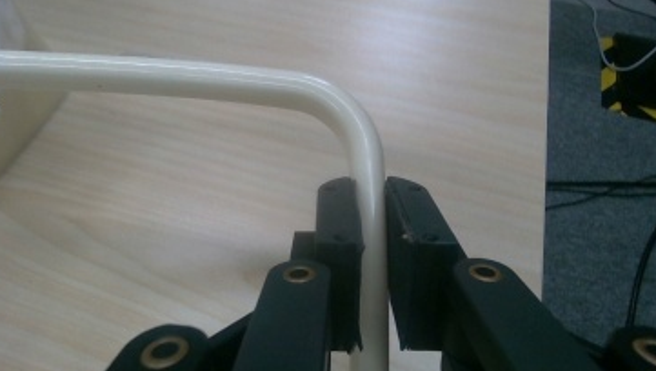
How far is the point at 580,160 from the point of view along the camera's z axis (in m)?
1.031

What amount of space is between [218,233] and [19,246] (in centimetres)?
9.6

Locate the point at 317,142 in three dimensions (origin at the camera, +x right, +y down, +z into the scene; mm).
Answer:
(-6, -24, 219)

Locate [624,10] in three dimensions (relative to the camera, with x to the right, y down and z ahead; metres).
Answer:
(1.003, -0.594, 1.311)

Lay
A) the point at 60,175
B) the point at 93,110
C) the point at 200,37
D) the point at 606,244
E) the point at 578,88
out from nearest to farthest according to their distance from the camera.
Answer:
1. the point at 60,175
2. the point at 93,110
3. the point at 200,37
4. the point at 606,244
5. the point at 578,88

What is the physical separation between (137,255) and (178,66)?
0.112 m

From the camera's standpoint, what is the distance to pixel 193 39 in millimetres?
270

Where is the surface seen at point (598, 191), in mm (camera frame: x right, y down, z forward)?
(682, 16, 981)

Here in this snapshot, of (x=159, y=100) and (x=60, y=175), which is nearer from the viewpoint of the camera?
(x=60, y=175)

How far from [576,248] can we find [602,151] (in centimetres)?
31.6

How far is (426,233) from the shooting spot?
7.8 centimetres

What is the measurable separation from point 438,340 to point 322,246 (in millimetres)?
29

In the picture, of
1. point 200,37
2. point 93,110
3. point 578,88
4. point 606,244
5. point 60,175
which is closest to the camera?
point 60,175

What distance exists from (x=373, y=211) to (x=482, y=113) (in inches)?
6.34

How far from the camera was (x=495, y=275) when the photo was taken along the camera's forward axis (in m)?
0.069

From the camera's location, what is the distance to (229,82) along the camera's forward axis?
0.361ft

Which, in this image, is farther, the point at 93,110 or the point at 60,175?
the point at 93,110

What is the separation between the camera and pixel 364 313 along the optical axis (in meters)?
0.087

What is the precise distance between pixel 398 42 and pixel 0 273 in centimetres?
25.4

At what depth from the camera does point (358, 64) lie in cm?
25.2

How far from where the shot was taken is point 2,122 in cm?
20.5

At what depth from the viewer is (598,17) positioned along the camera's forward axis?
51.09 inches

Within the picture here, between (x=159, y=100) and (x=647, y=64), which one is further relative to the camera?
(x=647, y=64)
